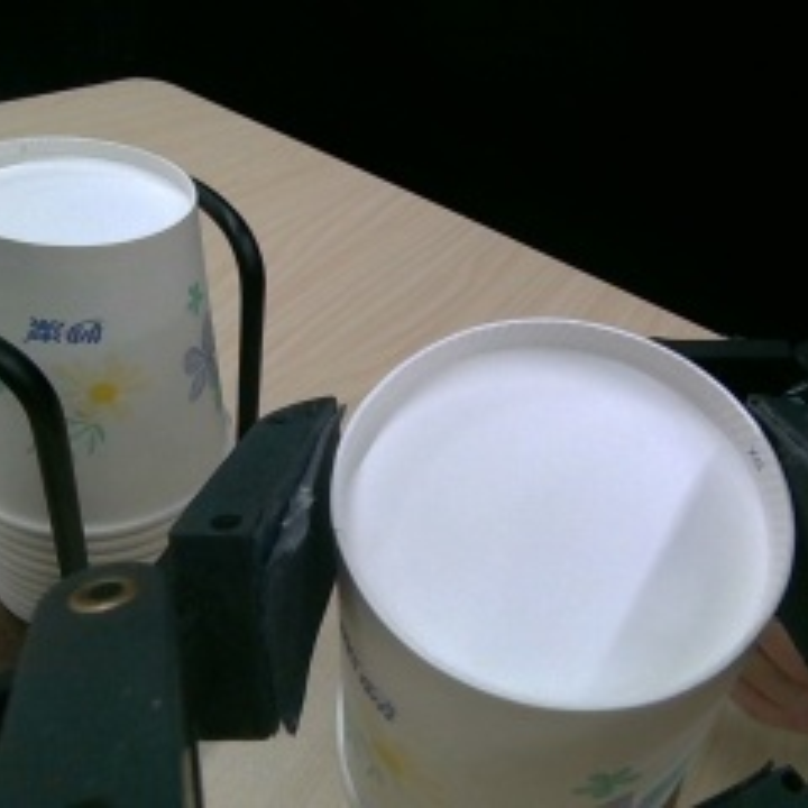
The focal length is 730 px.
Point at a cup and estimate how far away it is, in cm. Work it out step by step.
Pixel: (563, 513)
Edges: (341, 563), (789, 563)
Size in the image = 789 − 341 = 448 px
Real size ≈ 4.8 cm
Distance = focal length × real size / size in the image = 730 × 4.8 / 448 = 7.8 cm
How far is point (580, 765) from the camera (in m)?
0.076
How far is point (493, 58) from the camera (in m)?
0.804
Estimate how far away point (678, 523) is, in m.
0.084
